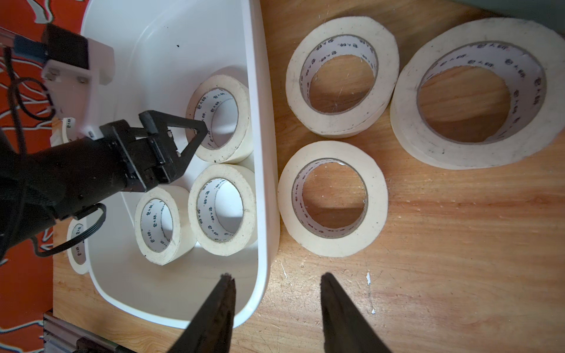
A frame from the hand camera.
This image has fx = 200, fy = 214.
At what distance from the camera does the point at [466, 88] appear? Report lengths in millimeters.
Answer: About 197 millimeters
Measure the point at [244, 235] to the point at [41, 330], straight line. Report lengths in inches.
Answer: About 30.9 inches
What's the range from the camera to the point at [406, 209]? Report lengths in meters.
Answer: About 0.215 meters
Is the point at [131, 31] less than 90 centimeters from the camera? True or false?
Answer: True
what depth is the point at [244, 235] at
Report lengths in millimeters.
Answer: About 252 millimeters
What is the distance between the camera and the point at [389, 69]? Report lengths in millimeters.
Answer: About 193 millimeters
